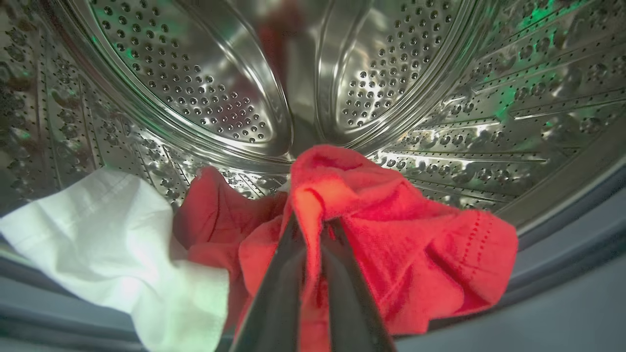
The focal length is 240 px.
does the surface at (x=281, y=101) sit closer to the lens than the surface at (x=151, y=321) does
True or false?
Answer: False.
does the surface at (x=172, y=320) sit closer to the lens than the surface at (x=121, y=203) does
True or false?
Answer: True.
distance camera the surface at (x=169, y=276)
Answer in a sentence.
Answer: It's 118mm away.
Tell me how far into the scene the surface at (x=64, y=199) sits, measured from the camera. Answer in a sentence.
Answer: I'd estimate 110mm.
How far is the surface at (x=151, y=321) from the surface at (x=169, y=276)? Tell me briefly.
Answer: Roughly 21mm.
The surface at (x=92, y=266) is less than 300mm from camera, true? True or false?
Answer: True.
